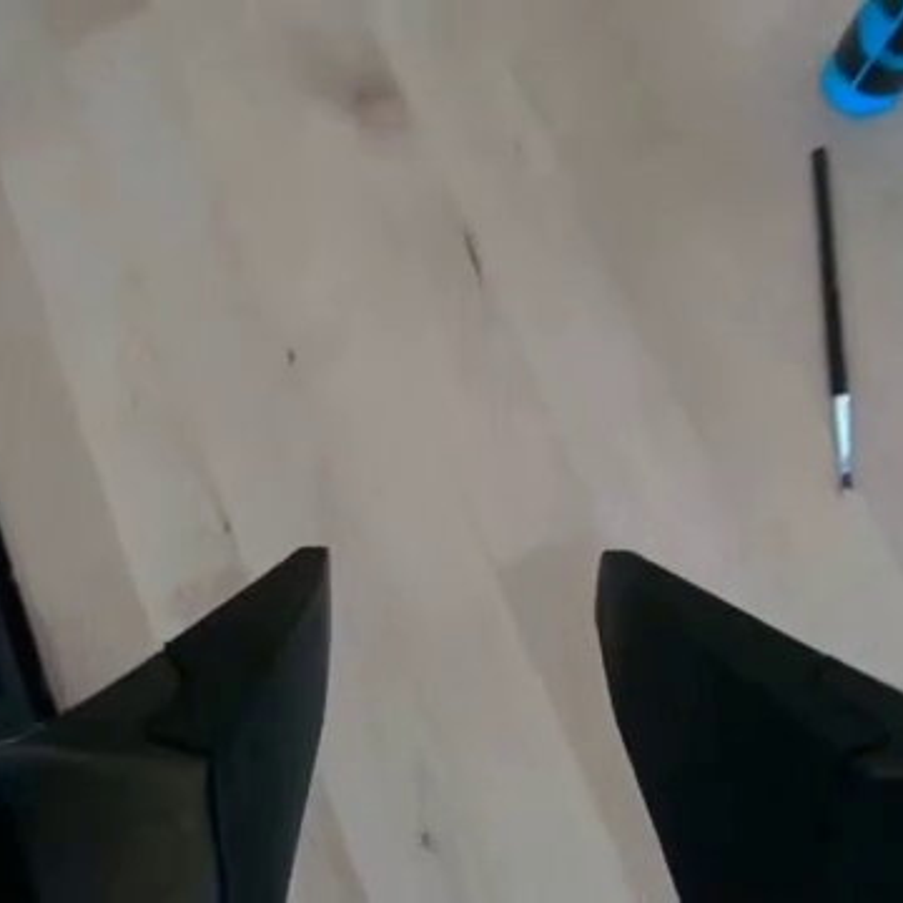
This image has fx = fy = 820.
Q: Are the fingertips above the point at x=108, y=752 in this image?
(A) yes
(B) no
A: A
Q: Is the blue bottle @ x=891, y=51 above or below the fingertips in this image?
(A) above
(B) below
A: A
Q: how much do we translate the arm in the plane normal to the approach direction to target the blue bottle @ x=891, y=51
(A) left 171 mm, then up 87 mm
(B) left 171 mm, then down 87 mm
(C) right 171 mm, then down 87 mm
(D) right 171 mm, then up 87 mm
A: D
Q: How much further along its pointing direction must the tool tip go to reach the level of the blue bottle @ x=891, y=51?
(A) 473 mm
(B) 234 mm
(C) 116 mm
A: B
